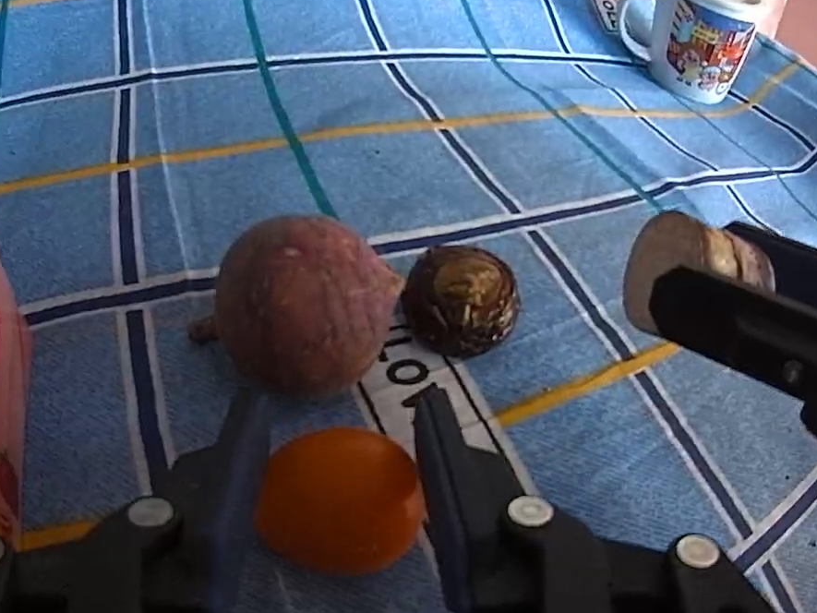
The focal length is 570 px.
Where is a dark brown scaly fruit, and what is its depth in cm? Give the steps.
Pixel: (463, 302)
Edges: (408, 275), (513, 328)
Apparent size = √((513 - 408)² + (328 - 275)²) = 118 px
Physical size ≈ 3.7 cm
Distance = focal length · physical size / apparent size = 570 · 3.7 / 118 = 17.9 cm
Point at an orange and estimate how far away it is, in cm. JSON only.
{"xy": [339, 500], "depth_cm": 10.9}
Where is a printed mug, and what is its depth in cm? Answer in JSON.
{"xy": [699, 34], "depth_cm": 33.3}
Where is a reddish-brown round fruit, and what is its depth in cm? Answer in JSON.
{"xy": [302, 306], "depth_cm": 13.3}
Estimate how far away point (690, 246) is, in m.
0.115
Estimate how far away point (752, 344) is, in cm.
9.2
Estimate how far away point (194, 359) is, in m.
0.164
